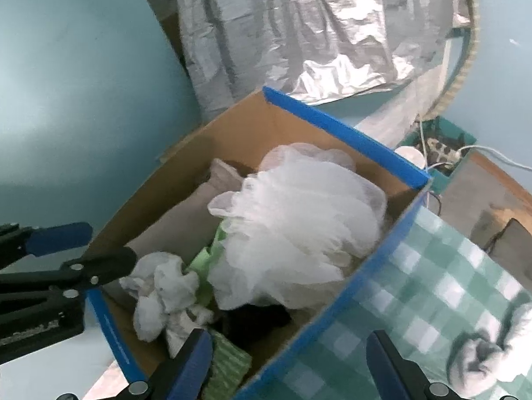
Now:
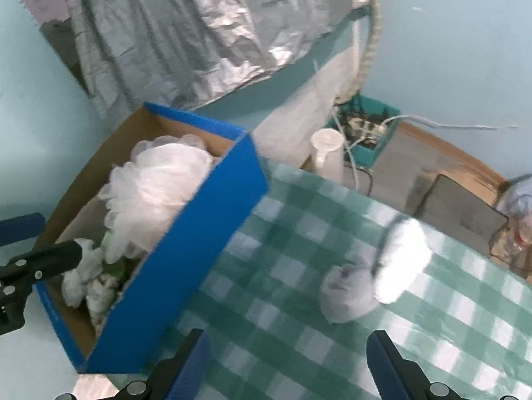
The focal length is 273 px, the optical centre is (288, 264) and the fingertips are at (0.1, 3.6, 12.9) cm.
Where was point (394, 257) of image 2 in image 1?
[522, 341]
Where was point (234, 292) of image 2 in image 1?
[360, 350]
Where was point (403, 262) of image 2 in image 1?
[526, 346]
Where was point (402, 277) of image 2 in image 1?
[522, 361]
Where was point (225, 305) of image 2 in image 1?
[348, 364]
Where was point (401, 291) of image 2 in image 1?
[518, 373]
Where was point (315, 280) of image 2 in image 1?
[447, 350]
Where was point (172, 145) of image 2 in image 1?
[330, 164]
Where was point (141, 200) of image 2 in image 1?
[278, 230]
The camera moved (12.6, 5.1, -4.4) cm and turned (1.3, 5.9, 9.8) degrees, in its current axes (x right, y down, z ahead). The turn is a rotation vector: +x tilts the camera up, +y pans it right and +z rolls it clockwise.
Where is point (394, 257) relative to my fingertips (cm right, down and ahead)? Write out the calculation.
Same point in image 1: (522, 341)
Lens distortion: too large to triangulate
Estimated depth ≈ 26.2 cm
Right of the camera ≈ 10.8 cm
Down from the camera ≈ -0.7 cm
Offset = (right, down, depth) - fingertips = (10.8, -0.7, 26.2) - (0.1, 3.6, 12.9) = (10.7, -4.3, 13.3) cm
If I closed now, would that point be between the fingertips? no
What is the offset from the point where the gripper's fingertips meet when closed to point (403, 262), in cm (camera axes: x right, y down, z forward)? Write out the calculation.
Same point in image 1: (526, 346)
Lens distortion: too large to triangulate
Estimated depth ≈ 25.9 cm
Right of the camera ≈ 11.7 cm
Down from the camera ≈ -0.2 cm
Offset = (right, down, depth) - fingertips = (11.7, -0.2, 25.9) - (0.1, 3.6, 12.9) = (11.6, -3.8, 13.0) cm
If I closed now, would that point be between the fingertips? no
